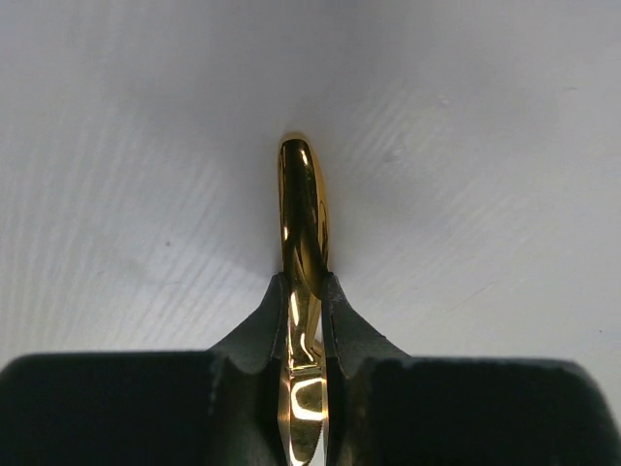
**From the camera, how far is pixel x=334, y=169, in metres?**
0.124 metres

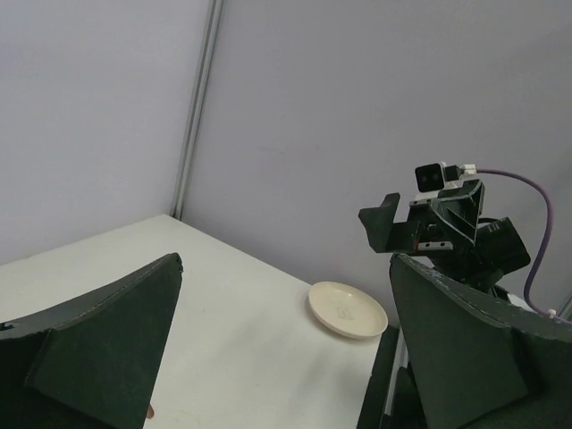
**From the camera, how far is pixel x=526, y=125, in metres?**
0.704 metres

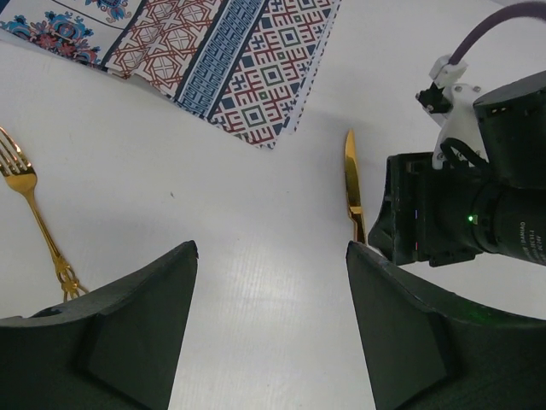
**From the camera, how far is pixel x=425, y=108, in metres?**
0.282 metres

